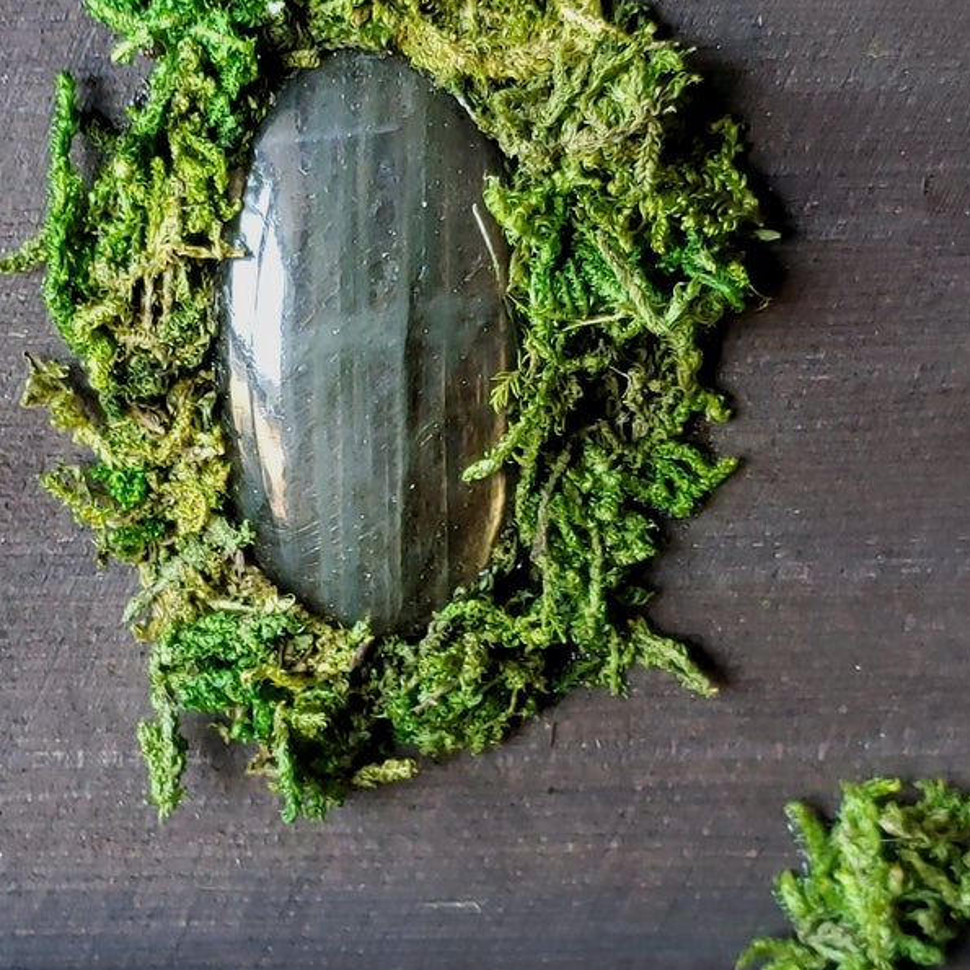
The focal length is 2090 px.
the labradorite stone at (367, 343) grip opening (centimeters) = 2.0
viewer distance to the moss ring around stone at (553, 330) (centimeters) = 14.9
the labradorite stone at (367, 343) real-world length (centimeters) = 4.0
depth to the labradorite stone at (367, 343) (centimeters) = 14.7
